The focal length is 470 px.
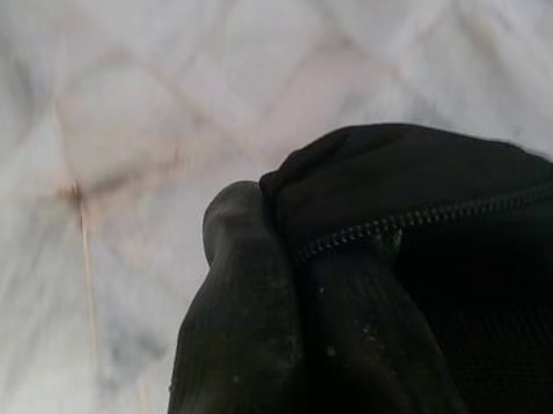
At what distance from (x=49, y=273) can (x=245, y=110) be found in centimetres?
36.0

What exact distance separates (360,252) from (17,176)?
69.0 centimetres

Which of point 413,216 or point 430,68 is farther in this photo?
point 430,68

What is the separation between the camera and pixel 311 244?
68mm

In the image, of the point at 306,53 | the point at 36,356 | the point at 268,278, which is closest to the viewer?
the point at 268,278

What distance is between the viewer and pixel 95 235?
2.122 ft

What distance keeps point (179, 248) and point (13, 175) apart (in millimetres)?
261

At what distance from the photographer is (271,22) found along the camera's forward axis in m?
0.707

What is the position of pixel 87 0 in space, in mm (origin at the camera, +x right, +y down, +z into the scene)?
(-293, -320, 687)

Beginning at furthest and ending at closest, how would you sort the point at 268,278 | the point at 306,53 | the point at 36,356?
the point at 306,53 > the point at 36,356 > the point at 268,278

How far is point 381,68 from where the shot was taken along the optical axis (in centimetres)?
71.8

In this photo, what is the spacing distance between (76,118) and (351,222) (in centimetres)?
67.0

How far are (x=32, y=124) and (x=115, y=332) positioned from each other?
32.1 cm

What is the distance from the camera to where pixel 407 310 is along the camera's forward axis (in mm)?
61

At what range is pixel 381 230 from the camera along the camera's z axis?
70 mm

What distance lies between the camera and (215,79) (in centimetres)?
68.0

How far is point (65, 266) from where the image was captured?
25.11 inches

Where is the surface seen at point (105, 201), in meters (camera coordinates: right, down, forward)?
(-0.242, -0.007, 0.650)

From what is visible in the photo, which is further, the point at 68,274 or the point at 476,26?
the point at 476,26

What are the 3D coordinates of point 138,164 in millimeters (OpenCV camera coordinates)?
(-198, -60, 655)

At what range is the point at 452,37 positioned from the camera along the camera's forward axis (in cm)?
74.3

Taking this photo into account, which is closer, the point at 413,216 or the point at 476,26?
the point at 413,216

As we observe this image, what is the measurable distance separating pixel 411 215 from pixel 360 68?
2.239 feet
